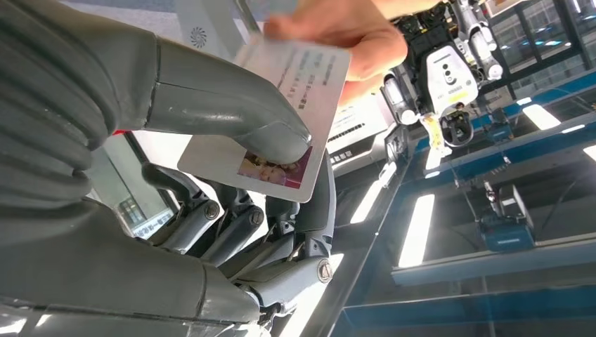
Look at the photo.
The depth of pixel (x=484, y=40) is 1.819 metres.
